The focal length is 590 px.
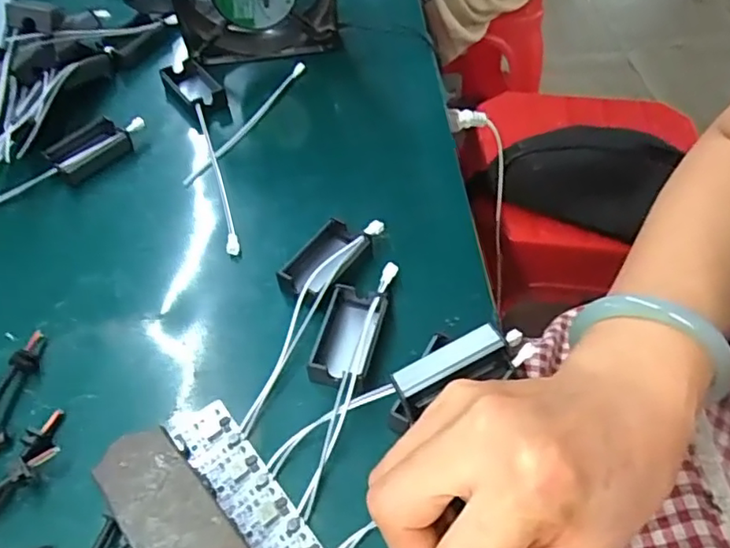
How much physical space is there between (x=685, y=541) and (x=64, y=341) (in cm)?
31.7

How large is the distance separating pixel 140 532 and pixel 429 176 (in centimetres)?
26.0

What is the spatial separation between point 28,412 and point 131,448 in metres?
0.08

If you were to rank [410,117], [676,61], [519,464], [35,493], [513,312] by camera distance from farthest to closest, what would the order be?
[676,61] → [513,312] → [410,117] → [35,493] → [519,464]

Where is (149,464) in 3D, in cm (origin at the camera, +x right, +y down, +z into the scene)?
(-9.1, 8.0, 24.5)

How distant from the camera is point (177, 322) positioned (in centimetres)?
31.9

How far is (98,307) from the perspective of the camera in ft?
1.07

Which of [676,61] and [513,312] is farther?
[676,61]

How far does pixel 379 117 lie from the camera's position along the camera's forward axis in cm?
43.9

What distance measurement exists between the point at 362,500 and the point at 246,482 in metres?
0.05

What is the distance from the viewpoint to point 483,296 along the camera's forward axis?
324mm

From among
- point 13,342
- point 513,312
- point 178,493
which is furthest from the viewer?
point 513,312

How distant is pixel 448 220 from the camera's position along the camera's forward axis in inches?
13.76

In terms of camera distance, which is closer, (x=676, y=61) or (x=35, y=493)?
(x=35, y=493)

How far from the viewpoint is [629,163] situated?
2.016 ft

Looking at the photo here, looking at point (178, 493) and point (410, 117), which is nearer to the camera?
point (178, 493)

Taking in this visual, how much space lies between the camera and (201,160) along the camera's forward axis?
39.8 cm

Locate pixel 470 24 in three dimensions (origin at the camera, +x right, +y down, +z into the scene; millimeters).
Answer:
(183, -435, 1033)

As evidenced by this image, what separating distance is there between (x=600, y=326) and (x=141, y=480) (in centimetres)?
21.1

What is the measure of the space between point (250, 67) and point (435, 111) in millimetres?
156

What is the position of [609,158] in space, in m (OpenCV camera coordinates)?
(0.255, -0.121, 0.626)

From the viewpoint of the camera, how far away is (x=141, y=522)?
0.759 ft

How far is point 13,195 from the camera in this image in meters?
0.37
